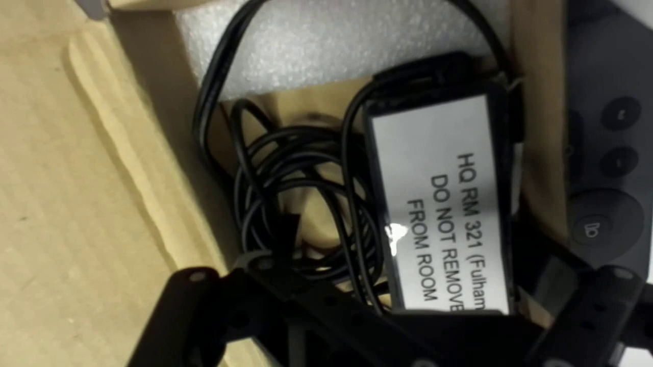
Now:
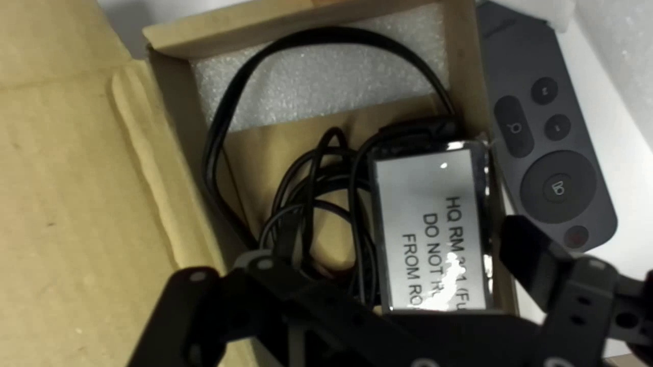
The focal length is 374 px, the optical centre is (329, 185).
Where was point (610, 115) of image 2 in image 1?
out of view
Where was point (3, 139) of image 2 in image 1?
out of view
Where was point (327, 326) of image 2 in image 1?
on the gripper
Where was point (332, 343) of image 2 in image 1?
on the gripper
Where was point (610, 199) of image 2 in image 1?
[650, 254]
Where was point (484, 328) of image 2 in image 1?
on the gripper
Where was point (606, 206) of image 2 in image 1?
[640, 262]
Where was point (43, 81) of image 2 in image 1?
out of view
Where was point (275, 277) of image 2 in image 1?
on the gripper
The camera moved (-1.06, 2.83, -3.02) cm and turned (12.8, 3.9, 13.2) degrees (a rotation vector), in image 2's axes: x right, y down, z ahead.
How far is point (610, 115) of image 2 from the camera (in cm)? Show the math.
Same point in image 1: out of view, so can't triangulate
Estimated depth ≈ 18.4 cm
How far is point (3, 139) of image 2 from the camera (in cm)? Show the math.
Same point in image 1: out of view, so can't triangulate
Estimated depth ≈ 12.7 cm
